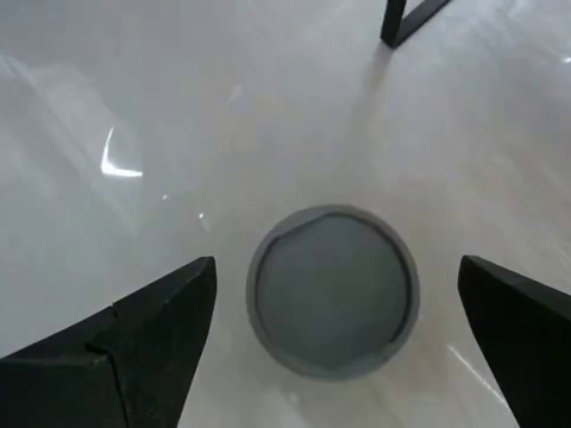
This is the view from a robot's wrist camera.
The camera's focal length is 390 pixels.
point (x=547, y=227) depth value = 197 mm
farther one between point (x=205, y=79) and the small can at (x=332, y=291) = point (x=205, y=79)
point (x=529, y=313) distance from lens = 75 mm
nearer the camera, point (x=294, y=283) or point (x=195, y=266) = point (x=195, y=266)
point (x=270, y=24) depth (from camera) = 246 mm
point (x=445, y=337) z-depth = 189 mm
